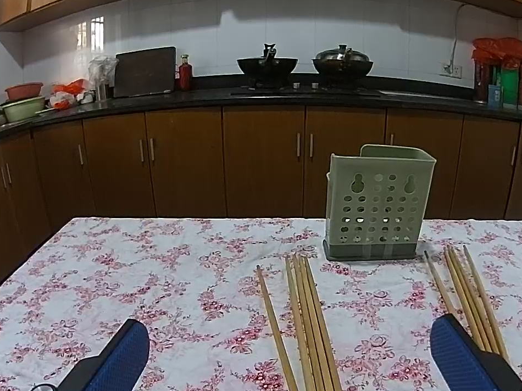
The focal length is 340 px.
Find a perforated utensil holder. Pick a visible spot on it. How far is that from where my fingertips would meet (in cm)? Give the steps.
Where the fingertips would meet: pixel (289, 311), depth ~ 13.1 cm
Perforated utensil holder: pixel (378, 191), depth ~ 41.0 cm
Ahead = object depth - fingertip depth = 41.0 - 13.1 = 27.9 cm
Right of the fingertips ~ 11.0 cm
Down from the fingertips ~ -7.3 cm
Distance = sqrt(ahead**2 + right**2 + down**2) = sqrt(27.9**2 + 11.0**2 + (-7.3)**2) = 30.9 cm
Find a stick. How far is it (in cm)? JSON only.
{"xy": [280, 345], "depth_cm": 30.9}
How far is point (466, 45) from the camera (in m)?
1.81
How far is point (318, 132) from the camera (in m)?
1.52
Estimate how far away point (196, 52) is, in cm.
185.4
